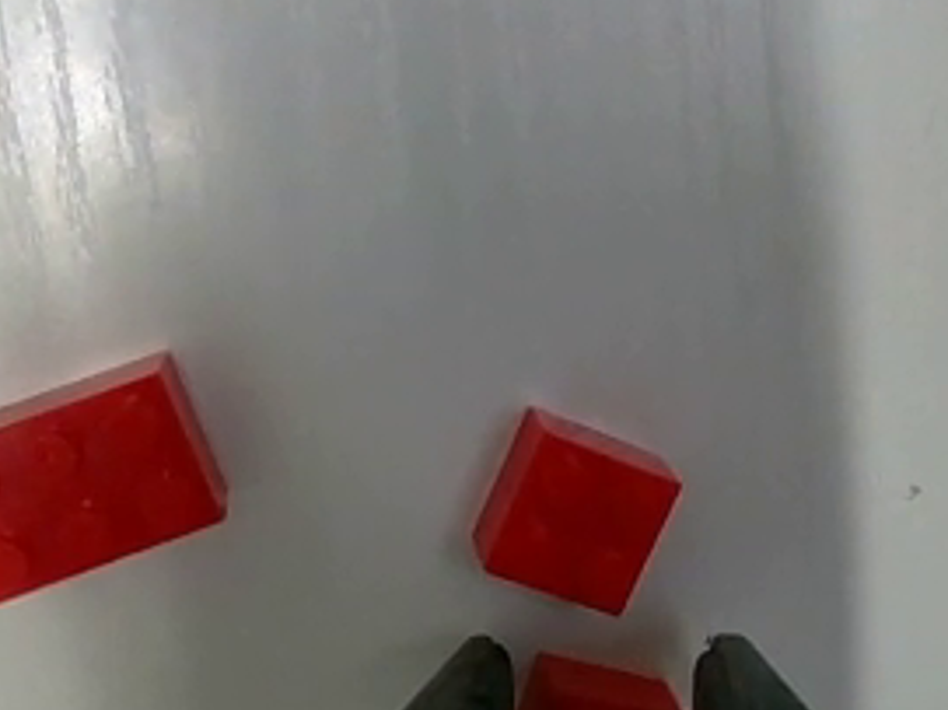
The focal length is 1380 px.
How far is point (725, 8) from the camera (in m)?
0.136
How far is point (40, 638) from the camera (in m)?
0.139
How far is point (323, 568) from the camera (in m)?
0.143
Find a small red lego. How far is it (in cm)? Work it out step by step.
Location: (57, 484)
Endpoints: (40, 397), (102, 564)
Apparent size = sqrt((102 - 40)**2 + (564 - 397)**2) = 178 px
Real size ~ 1.6 cm
Distance = focal length * real size / apparent size = 1380 * 1.6 / 178 = 12.4 cm
